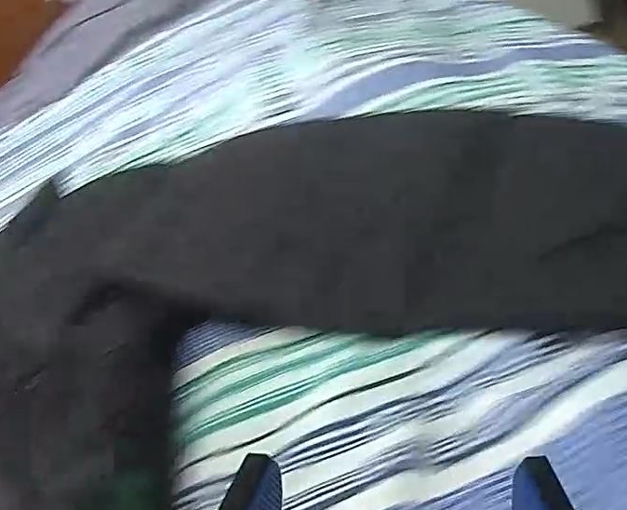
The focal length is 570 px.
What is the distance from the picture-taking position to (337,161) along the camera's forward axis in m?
0.386

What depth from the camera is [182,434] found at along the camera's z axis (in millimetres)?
286

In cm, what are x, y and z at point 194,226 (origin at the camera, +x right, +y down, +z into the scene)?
(-8.2, -2.0, 39.4)

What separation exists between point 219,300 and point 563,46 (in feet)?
1.561

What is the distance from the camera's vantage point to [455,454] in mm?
214

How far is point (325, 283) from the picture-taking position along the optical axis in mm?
315

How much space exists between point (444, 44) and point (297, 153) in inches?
12.38

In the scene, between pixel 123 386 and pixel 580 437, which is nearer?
pixel 580 437

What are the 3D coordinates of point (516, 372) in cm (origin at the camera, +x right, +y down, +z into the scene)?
(8.7, 5.0, 23.3)

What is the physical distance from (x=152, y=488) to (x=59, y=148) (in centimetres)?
86.4

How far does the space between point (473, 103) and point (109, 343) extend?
328 millimetres

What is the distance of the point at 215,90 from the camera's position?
759 millimetres

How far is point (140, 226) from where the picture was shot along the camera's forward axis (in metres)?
0.445

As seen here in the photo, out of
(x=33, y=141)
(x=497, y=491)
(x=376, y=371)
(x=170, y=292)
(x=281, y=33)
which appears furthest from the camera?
(x=33, y=141)

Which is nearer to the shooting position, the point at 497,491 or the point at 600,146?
the point at 497,491

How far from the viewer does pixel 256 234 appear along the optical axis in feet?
1.188

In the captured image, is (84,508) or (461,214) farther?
(461,214)

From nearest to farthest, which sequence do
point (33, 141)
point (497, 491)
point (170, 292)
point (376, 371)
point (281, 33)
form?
point (497, 491), point (376, 371), point (170, 292), point (281, 33), point (33, 141)

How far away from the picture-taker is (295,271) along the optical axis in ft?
1.077

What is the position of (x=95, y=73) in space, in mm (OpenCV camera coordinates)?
(-554, -460, 1322)

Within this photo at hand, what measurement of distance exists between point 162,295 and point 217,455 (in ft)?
0.433

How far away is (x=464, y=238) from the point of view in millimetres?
292

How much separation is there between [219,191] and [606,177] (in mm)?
262
